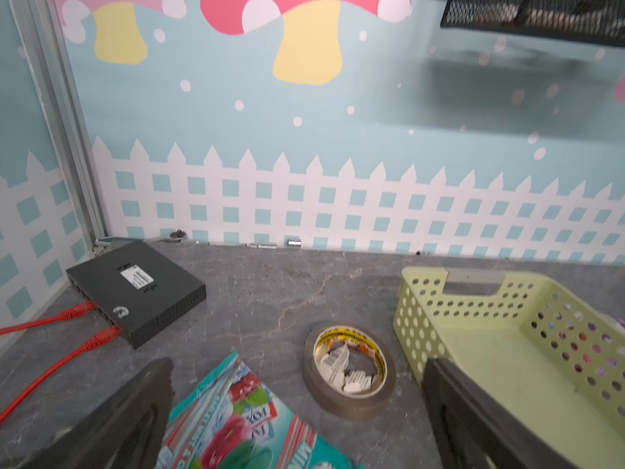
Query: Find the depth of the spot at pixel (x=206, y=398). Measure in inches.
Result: 9.5 inches
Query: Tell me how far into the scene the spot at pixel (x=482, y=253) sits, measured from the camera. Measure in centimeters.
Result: 61.8 centimeters
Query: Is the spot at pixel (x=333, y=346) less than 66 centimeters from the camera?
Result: yes
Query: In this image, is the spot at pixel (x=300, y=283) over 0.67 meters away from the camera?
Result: no
